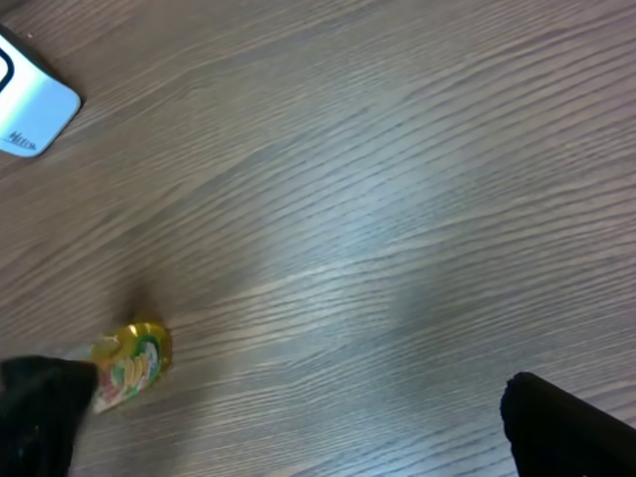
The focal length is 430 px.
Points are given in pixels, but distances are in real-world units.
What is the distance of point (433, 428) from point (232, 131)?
0.32 meters

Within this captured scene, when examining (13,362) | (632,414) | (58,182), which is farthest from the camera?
(58,182)

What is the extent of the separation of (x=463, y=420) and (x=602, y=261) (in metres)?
0.17

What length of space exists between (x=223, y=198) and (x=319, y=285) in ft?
0.40

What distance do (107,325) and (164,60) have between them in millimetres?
270

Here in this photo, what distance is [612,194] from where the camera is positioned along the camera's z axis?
34.9 cm

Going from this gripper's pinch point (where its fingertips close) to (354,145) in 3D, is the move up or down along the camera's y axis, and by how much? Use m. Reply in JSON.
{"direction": "up", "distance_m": 0.118}

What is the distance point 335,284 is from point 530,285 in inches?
6.31

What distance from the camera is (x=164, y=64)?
1.370ft

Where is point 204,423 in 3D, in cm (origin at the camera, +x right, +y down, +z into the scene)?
(-10.7, 17.5, 40.1)

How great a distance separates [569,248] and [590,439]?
325 millimetres

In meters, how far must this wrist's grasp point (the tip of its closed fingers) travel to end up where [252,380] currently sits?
0.32

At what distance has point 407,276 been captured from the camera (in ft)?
1.23

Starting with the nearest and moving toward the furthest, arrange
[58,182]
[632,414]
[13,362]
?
[13,362], [632,414], [58,182]

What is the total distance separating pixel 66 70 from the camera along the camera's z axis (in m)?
0.44

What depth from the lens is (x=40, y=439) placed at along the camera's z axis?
0.253 ft

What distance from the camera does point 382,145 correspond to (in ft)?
1.25

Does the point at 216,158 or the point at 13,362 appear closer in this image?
the point at 13,362

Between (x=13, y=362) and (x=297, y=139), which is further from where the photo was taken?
(x=297, y=139)

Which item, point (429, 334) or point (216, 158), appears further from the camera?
point (216, 158)

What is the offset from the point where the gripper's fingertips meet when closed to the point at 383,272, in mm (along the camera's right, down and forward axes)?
(61, -5, 283)

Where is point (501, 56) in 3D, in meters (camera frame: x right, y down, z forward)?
(0.155, -0.154, 0.366)

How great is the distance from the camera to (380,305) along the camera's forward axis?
37.7 cm

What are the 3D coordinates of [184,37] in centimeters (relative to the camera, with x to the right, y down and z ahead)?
(-13.1, -19.8, 41.5)

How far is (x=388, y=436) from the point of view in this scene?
0.37 meters

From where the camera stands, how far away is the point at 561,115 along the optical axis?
35.7cm

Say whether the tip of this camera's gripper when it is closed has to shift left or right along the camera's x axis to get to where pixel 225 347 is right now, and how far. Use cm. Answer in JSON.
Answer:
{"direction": "left", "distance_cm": 8.2}
